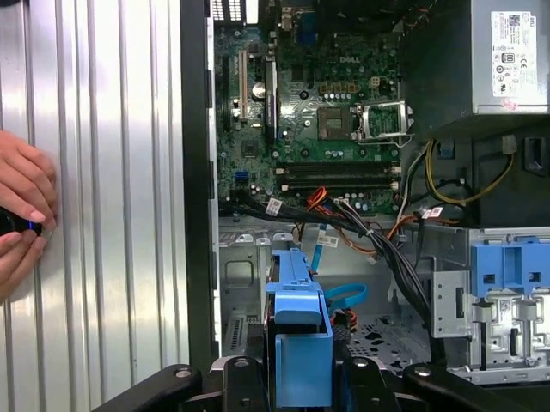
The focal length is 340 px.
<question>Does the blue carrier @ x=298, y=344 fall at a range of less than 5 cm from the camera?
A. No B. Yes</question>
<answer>A. No</answer>
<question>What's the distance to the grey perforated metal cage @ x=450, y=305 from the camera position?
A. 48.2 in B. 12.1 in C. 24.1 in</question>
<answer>B. 12.1 in</answer>
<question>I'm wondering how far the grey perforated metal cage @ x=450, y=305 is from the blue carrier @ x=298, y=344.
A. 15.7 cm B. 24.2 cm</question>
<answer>B. 24.2 cm</answer>
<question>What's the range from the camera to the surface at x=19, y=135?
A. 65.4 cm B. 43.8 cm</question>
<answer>B. 43.8 cm</answer>
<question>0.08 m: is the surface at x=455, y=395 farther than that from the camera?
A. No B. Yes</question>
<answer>B. Yes</answer>
